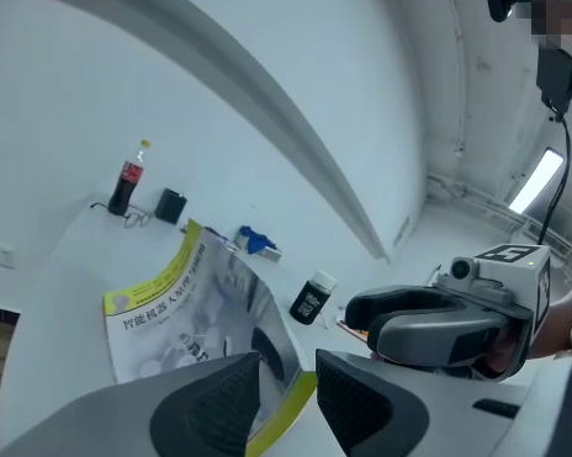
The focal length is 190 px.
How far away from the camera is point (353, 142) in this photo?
48.24 inches

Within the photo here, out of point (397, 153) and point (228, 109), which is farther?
point (397, 153)

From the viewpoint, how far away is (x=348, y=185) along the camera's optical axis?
1406 mm

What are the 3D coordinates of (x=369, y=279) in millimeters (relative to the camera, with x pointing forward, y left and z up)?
(3165, -1533, -893)

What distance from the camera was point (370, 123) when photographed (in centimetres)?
128.0

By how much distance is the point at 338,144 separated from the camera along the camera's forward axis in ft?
3.722

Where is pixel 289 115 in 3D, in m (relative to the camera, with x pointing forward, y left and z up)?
(0.937, -0.017, 0.602)

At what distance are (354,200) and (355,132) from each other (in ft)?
1.932

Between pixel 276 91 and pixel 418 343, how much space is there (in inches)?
39.74

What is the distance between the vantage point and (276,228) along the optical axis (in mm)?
1267

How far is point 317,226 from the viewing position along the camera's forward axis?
5.117 ft

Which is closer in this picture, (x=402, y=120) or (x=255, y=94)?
(x=255, y=94)

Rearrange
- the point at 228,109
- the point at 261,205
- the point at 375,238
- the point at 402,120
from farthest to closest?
the point at 375,238, the point at 402,120, the point at 261,205, the point at 228,109

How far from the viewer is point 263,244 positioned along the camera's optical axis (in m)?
1.033

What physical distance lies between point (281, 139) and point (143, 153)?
2.436ft

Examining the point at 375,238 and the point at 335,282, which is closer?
the point at 335,282

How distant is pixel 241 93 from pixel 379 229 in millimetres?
1989

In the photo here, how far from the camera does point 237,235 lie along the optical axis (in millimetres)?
1069

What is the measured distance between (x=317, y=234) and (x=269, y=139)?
0.887 m

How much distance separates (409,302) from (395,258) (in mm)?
3814

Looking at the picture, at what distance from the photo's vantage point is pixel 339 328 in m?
0.611

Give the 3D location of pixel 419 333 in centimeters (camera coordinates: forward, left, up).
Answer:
(7.0, -6.5, -4.8)

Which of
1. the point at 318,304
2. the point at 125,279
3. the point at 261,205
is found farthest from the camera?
the point at 261,205
